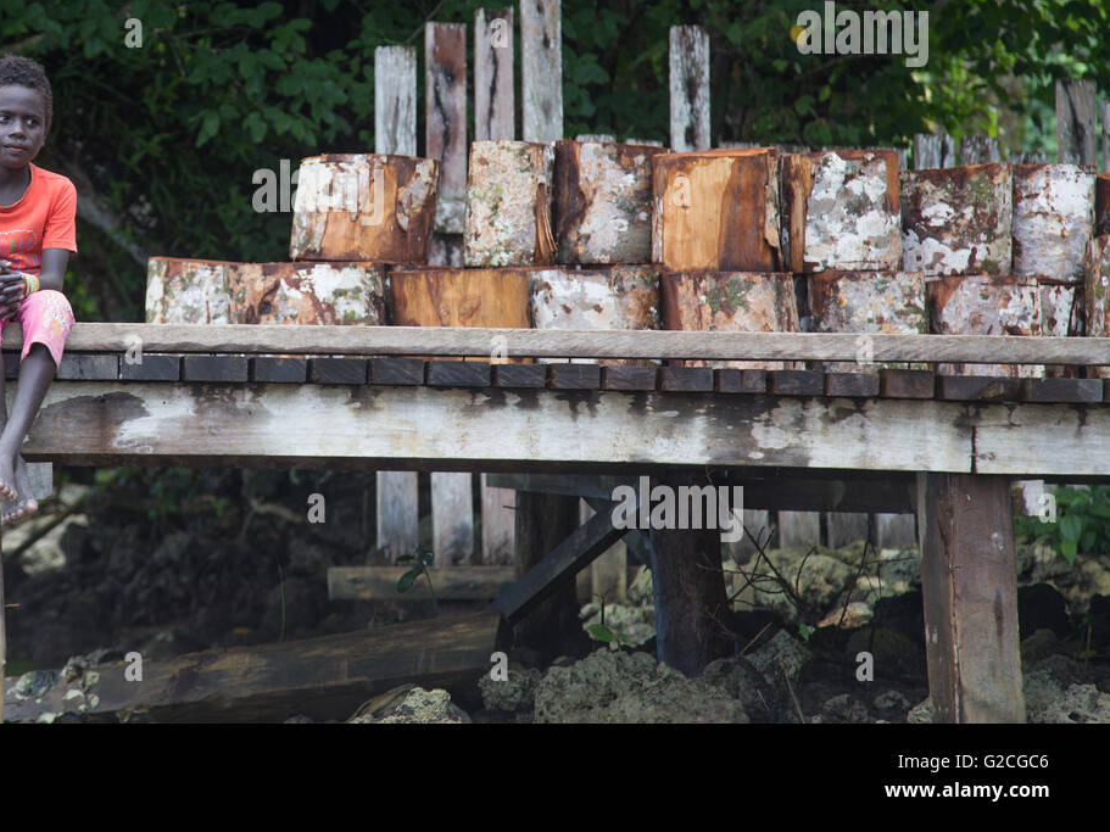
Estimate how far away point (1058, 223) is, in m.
5.797
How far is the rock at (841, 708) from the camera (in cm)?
668.9
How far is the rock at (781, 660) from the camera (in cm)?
733.6
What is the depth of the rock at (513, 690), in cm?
735.5
